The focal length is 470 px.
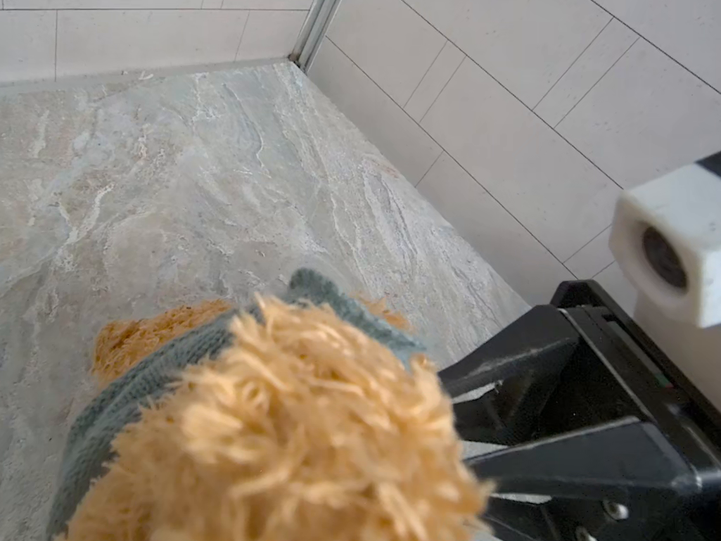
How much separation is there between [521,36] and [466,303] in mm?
356

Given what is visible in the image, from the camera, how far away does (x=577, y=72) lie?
681 millimetres

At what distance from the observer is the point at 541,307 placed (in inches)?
8.39

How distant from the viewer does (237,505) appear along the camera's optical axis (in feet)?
0.208

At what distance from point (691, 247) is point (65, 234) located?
0.456 meters

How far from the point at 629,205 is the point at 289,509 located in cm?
13.5

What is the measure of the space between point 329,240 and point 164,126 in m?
0.254

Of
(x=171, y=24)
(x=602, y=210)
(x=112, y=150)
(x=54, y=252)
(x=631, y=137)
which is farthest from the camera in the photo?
(x=602, y=210)

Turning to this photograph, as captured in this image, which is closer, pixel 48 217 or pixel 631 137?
pixel 48 217

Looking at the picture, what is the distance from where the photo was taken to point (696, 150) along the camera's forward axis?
2.133 feet

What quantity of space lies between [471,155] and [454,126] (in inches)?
2.06

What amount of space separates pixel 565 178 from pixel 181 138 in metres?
0.538

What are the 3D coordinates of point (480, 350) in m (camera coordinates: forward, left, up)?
(0.199, -0.044, -0.029)

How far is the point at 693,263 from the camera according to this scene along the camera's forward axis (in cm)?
13.8

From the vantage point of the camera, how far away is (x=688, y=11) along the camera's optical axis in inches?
23.94

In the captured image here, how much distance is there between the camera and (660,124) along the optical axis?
65.9 cm

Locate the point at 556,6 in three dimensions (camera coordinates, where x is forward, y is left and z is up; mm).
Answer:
(665, -246, 323)

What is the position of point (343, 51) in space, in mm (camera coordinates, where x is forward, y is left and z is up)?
(844, 38, 369)

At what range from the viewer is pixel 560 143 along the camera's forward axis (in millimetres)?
722

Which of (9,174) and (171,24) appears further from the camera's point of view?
(171,24)

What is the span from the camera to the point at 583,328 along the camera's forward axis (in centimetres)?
20.4

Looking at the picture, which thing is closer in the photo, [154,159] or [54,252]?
[54,252]

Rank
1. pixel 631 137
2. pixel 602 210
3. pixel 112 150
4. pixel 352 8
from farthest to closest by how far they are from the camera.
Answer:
pixel 352 8 > pixel 602 210 > pixel 631 137 > pixel 112 150
